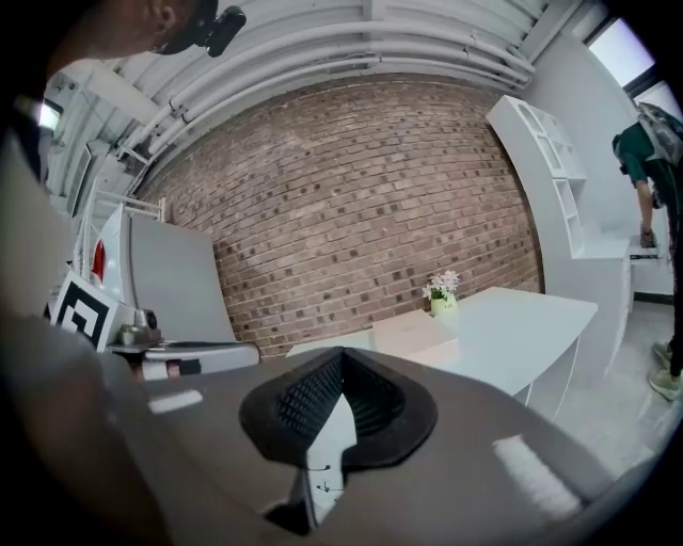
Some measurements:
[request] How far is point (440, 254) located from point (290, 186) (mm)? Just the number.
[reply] 905
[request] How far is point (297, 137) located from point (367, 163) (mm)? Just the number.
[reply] 485
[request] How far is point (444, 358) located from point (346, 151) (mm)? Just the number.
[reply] 1060
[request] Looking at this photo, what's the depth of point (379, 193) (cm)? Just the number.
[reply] 80.1
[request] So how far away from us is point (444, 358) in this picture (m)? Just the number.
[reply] 0.385
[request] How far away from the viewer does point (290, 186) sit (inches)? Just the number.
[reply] 32.4
